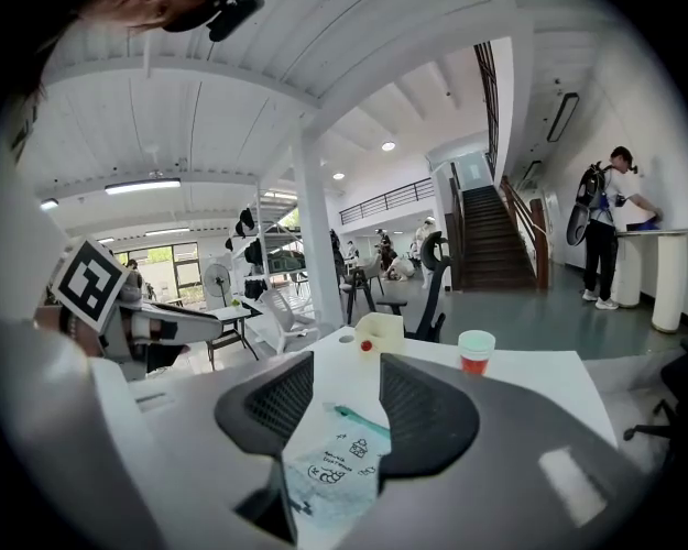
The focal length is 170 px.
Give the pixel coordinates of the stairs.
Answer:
[517,244]

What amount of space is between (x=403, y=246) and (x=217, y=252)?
18.706 ft

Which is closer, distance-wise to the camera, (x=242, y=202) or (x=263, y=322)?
(x=263, y=322)

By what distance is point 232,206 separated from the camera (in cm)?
358.4

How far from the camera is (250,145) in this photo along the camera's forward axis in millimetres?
1808

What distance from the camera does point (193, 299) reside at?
3.851 metres

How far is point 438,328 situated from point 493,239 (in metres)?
3.375

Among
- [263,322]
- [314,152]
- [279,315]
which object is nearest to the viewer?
[279,315]

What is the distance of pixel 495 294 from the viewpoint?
190.2 cm

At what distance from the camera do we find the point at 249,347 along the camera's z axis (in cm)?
176.0

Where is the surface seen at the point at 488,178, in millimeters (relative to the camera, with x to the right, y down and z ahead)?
(4219, -2812, 3471)

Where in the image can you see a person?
(601, 232)

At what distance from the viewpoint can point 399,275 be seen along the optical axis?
4243mm

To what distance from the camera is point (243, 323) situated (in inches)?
68.56

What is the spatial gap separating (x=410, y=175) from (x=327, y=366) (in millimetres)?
5506

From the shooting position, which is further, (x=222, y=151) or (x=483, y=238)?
(x=483, y=238)

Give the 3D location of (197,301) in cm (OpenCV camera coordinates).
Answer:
(-433.9, 81.4, 394.4)

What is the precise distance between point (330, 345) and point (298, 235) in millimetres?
1532

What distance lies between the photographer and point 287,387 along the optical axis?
76 mm
